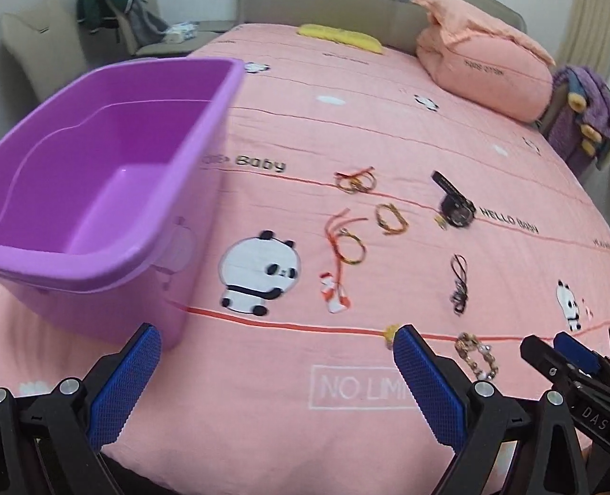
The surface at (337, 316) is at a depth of 32.0 cm.
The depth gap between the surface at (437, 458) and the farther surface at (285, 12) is 109.2 cm.
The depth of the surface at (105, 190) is 37.9 cm.
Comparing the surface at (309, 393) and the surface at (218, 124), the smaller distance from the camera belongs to the surface at (218, 124).
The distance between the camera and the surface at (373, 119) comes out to 67.9 cm.
